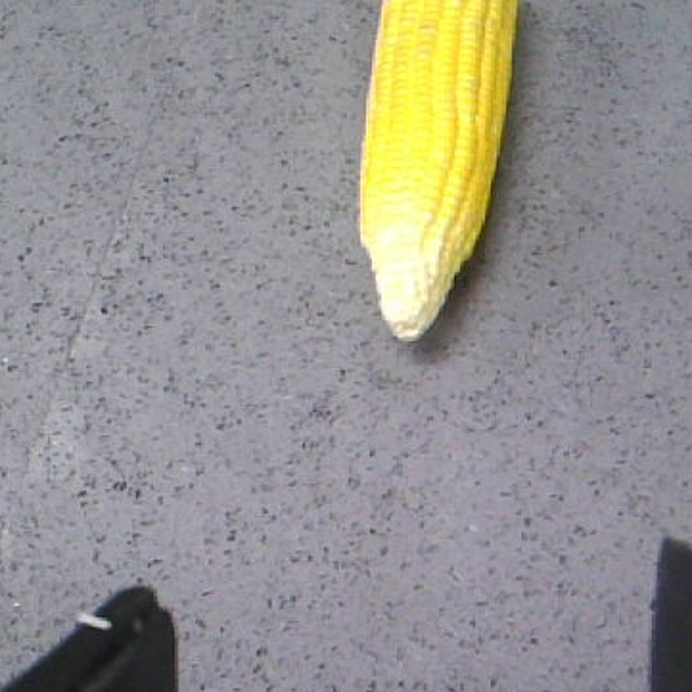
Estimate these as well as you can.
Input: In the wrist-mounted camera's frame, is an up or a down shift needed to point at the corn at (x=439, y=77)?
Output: up
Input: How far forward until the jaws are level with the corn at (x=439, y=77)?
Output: around 23 centimeters
